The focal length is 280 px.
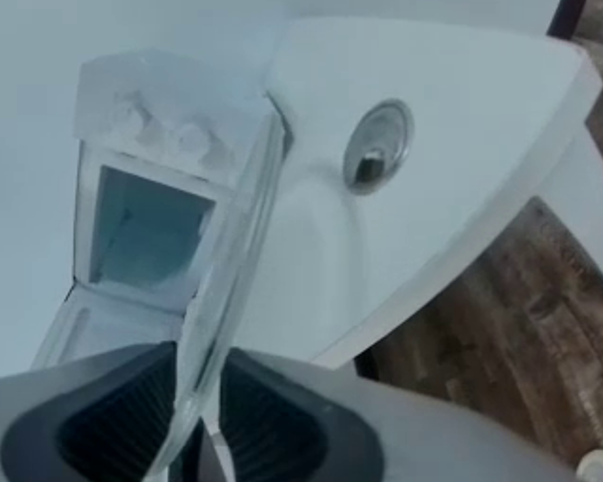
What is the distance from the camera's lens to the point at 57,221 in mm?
710

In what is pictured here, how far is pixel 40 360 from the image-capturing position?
305 mm

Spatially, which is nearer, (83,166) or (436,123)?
(436,123)

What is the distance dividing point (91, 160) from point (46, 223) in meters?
0.683

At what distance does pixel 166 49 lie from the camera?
476 mm

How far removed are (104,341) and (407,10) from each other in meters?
0.907

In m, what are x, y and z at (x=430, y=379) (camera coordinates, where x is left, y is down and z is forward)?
(-0.416, 0.424, 0.880)

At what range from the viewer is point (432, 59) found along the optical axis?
15.2 centimetres

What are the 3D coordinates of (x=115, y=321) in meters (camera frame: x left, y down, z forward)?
(0.327, 0.160, 0.441)

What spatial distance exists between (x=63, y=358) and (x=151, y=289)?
0.743ft

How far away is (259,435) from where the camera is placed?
0.088m

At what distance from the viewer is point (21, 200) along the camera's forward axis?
62.8 cm

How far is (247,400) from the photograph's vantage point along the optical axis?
0.302 feet

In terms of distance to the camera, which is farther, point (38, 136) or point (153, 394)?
point (38, 136)

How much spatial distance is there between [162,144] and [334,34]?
239 millimetres

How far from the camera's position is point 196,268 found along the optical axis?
0.459 m

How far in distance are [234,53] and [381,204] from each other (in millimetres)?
541

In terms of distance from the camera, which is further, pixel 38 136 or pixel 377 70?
pixel 38 136

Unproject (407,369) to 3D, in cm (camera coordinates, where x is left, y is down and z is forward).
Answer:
(-36.7, 42.3, 95.6)

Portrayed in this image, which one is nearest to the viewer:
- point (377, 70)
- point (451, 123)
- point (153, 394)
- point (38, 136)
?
point (153, 394)

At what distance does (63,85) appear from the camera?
1.489ft

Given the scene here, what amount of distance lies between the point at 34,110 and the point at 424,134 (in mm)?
848

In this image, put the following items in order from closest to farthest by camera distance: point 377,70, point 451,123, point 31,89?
1. point 451,123
2. point 377,70
3. point 31,89
